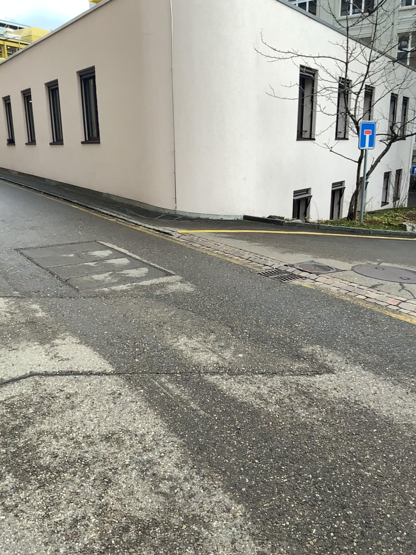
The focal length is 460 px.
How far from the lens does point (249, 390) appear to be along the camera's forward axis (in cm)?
297

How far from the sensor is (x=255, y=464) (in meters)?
2.28

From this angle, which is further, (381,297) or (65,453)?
(381,297)

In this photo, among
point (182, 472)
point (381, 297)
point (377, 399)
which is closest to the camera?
point (182, 472)

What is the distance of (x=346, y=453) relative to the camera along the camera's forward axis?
2389 mm

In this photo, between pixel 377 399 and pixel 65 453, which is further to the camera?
pixel 377 399

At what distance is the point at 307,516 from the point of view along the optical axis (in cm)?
198

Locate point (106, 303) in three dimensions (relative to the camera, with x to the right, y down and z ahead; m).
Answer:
(-0.97, 0.31, 4.41)

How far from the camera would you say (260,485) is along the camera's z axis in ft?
7.01

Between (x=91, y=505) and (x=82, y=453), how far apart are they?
1.17 feet

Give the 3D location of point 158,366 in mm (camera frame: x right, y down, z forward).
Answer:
(-344, 667, 3240)

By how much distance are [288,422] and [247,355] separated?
870mm

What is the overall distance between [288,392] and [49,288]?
2.90 m

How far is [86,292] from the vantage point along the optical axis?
4711mm

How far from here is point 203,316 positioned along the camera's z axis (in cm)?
418

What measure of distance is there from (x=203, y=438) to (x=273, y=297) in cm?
255

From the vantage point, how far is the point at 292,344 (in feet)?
12.0

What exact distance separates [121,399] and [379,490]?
1500 mm

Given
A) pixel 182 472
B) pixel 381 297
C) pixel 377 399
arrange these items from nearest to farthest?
1. pixel 182 472
2. pixel 377 399
3. pixel 381 297

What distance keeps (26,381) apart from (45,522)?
123cm

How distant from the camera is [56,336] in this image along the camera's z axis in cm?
365

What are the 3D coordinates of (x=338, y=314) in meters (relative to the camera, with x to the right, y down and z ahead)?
(1.25, 0.41, 4.39)
